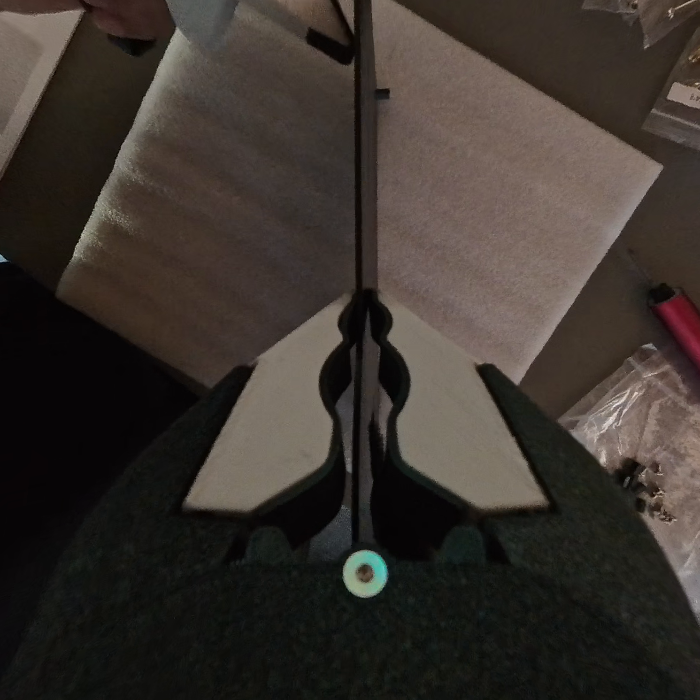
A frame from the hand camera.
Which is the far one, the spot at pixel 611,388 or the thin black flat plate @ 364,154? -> the spot at pixel 611,388
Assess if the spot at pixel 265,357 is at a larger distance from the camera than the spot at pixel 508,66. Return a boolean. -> false
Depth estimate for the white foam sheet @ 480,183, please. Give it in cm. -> ~23.8 centimetres
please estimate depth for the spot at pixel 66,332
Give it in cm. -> ~26.3 centimetres
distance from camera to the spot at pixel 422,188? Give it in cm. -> ~24.2 centimetres
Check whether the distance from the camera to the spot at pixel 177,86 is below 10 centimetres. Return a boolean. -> false
